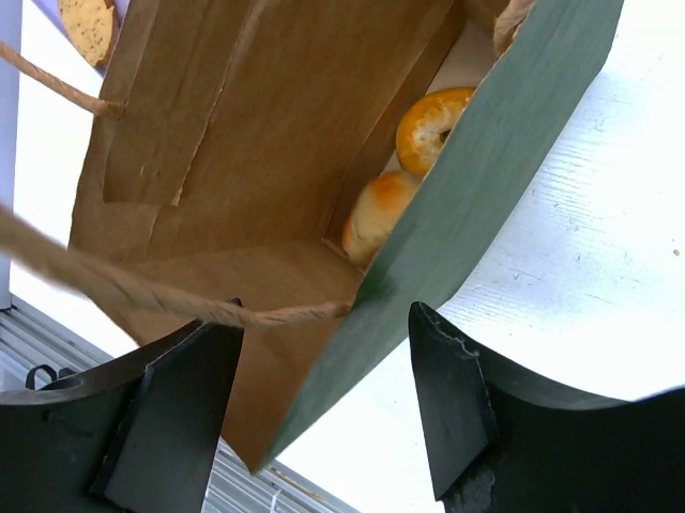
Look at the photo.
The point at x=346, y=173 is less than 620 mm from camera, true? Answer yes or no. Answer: Yes
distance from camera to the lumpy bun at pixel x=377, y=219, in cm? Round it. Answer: 31 cm
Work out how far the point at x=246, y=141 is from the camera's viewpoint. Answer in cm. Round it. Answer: 21 cm
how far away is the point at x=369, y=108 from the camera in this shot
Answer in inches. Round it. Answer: 12 in
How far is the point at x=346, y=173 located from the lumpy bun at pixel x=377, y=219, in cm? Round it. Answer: 5 cm
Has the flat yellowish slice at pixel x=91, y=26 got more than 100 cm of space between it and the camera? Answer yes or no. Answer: No
